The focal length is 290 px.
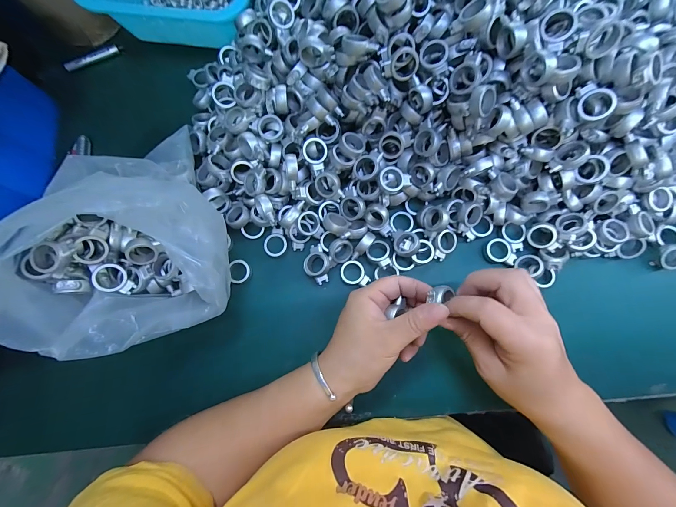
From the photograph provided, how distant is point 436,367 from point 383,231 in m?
0.155

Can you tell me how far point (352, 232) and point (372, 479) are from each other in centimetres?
20.8

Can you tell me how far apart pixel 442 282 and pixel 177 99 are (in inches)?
16.56

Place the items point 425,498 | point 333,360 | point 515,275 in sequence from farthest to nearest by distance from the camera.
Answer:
point 333,360 → point 515,275 → point 425,498

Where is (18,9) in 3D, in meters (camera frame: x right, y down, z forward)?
(-0.349, -0.267, 0.322)

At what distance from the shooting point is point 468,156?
307mm

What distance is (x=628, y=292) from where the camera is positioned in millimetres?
317

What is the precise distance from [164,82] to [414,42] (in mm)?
329

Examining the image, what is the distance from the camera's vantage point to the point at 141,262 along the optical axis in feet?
0.899

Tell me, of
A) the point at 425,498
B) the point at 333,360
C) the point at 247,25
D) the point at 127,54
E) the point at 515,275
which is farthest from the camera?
the point at 127,54

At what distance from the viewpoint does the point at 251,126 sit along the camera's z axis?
0.296m

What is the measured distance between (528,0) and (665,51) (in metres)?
0.134

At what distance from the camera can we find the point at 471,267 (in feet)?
1.061

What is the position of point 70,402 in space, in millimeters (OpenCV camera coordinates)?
(-325, 181, 358)

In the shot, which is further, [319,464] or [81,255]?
[81,255]

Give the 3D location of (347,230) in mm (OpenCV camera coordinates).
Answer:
(10, -24, 308)

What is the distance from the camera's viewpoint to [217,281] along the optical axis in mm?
274

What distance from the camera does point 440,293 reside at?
0.240 m

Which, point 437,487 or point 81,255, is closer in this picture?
point 437,487

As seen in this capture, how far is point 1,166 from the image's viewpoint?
0.956 ft

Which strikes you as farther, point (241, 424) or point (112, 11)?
point (112, 11)

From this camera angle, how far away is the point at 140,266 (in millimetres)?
276

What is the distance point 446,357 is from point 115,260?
0.344 metres
